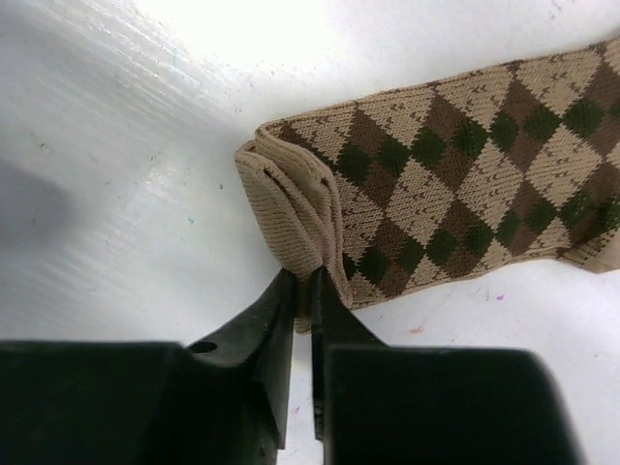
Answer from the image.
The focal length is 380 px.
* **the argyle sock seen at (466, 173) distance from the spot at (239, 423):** 4.6 inches
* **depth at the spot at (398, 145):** 5.2 inches
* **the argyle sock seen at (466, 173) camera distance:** 5.5 inches
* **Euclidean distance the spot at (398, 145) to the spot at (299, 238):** 1.9 inches
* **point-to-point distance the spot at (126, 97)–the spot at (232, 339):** 3.5 inches
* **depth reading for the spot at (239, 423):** 2.2 inches
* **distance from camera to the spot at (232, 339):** 3.1 inches
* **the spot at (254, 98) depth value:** 5.0 inches
